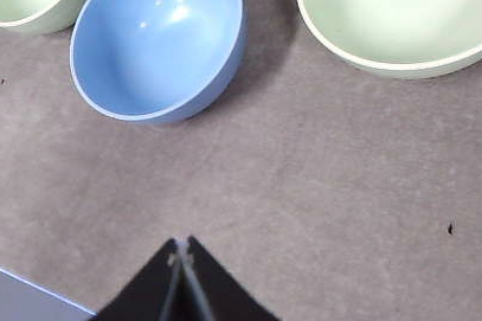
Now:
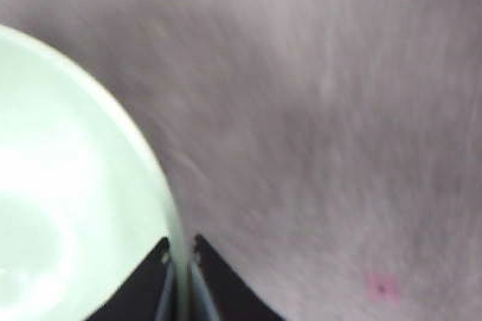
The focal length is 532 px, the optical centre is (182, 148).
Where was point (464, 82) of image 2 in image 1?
out of view
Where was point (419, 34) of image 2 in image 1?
out of view
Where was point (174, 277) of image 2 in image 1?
on the gripper
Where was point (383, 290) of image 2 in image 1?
out of view
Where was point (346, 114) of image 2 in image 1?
out of view
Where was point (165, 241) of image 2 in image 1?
on the gripper
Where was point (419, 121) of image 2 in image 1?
out of view
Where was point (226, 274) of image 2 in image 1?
on the gripper
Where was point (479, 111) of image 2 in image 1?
out of view
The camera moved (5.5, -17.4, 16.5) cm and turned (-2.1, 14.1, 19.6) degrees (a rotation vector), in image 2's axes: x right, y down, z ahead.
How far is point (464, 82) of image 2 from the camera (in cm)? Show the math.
Match in image 1: out of view, so can't triangulate
Depth ≈ 17.9 cm
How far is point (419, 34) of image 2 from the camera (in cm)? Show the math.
Match in image 1: out of view, so can't triangulate
Depth ≈ 18.5 cm
